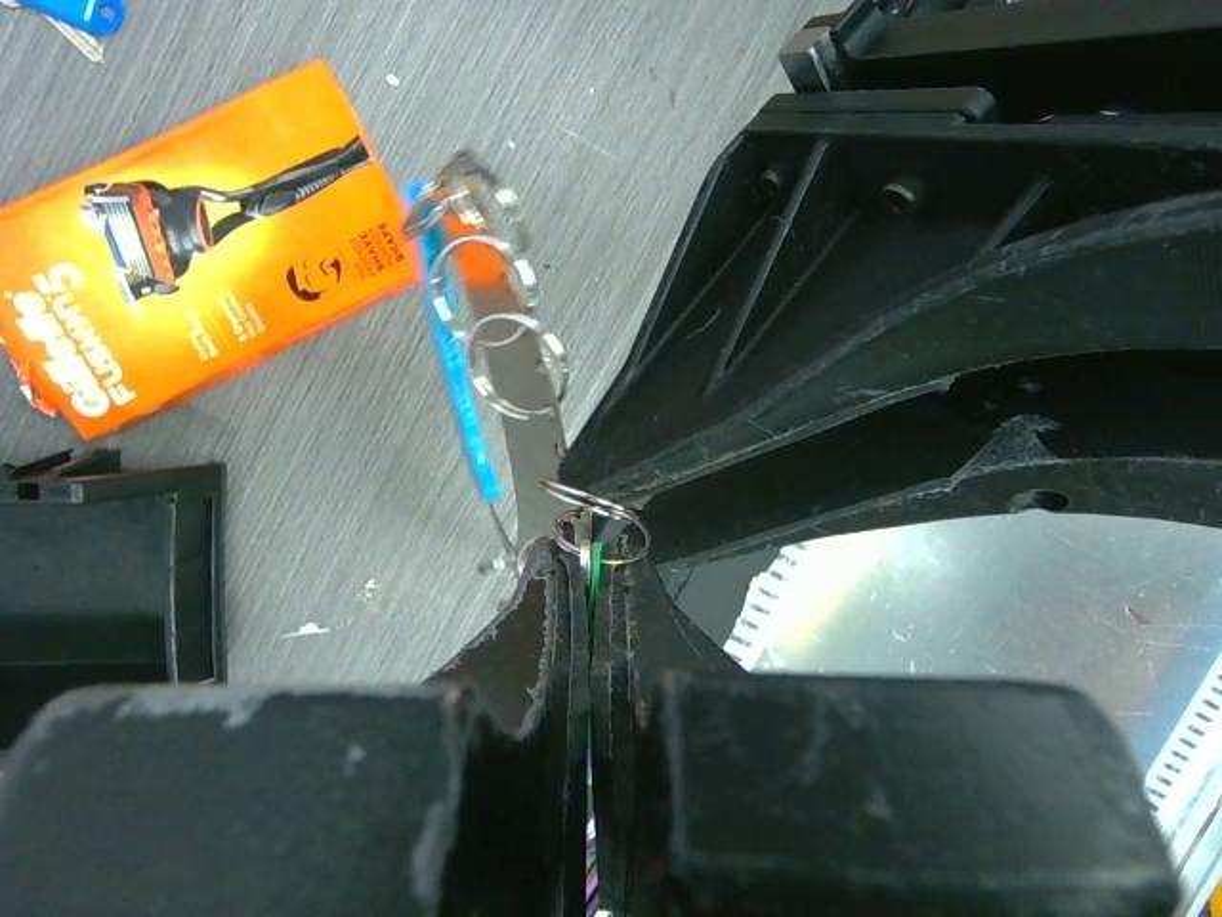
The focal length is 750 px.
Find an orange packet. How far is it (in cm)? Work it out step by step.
Pixel: (163, 268)
Edge pixels: (141, 144), (246, 367)
Apparent size = √((246 − 141)² + (367 − 144)²) = 246 px
Actual size ≈ 10.2 cm
Depth = focal length × actual size / apparent size = 750 × 10.2 / 246 = 31.1 cm
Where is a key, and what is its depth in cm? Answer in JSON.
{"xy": [79, 39], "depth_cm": 32.2}
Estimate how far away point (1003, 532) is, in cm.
47.8
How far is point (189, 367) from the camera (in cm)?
33.5
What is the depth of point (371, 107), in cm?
35.4
